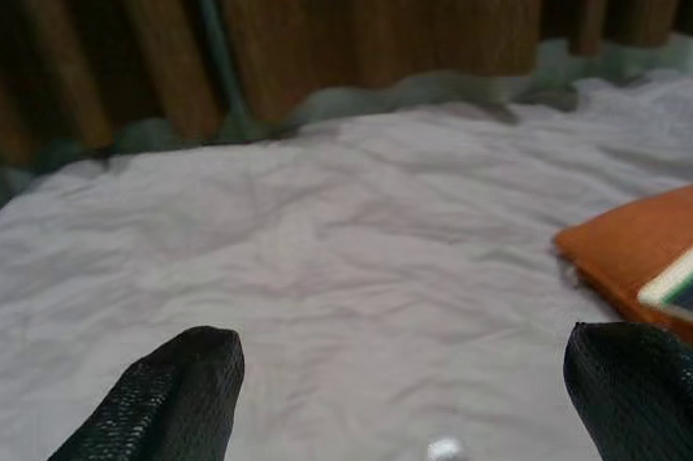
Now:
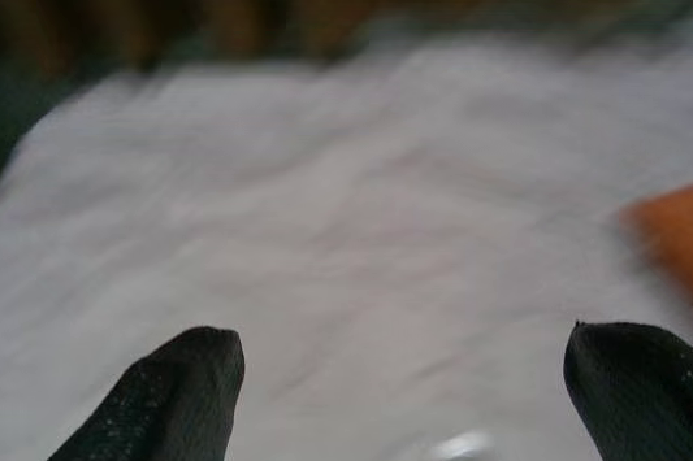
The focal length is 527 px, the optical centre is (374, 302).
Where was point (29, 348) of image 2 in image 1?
[29, 413]
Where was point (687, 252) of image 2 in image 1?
[612, 262]
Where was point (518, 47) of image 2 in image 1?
[444, 109]
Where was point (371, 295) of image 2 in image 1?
[349, 330]
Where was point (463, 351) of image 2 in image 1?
[439, 367]
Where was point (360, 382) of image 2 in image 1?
[353, 405]
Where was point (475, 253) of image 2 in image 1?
[435, 285]
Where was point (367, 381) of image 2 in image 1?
[358, 403]
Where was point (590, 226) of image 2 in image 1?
[530, 252]
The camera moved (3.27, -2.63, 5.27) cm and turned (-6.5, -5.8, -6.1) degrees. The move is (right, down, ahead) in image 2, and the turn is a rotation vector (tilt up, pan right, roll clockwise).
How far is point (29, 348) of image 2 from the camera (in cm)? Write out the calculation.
Match in image 1: (29, 413)
Lens distortion: small
Corrected for the turn = (29, 413) rotated by (6.5, 5.8, 6.1) degrees = (99, 316)
Shift in x = 99 − 29 = 70 px
Pixels from centre = 99 − 374 = -275 px
Depth = (focal length × move right − pixels from centre × move ahead) / shift = (527 × 3.27 − (-275) × 5.27) / 70 = (1723.29 − (-1449.25)) / 70 = 3172.54 / 70 = 45.3 cm
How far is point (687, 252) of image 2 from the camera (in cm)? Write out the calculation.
Match in image 1: (612, 262)
Lens distortion: small
Corrected for the turn = (612, 262) rotated by (6.5, 5.8, 6.1) degrees = (690, 228)
Shift in y = 228 − 252 = -24 px
Pixels from centre = 228 − 302 = -74 px
Depth = (focal length × move down − pixels from centre × move ahead) / shift = (527 × (-2.63) − (-74) × 5.27) / (-24) = (-1386.01 − (-389.98)) / (-24) = -996.03 / (-24) = 41.5 cm
